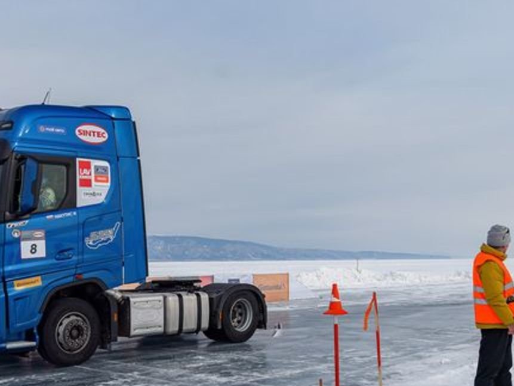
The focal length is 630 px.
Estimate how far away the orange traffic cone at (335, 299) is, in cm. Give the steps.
Endpoints: (335, 283), (335, 316)
Physical span ≈ 38.2 cm
Span in the image = 316 - 283 = 33 px
Distance = focal length * physical span / span in the image = 630 * 38.2 / 33 = 729.3 cm
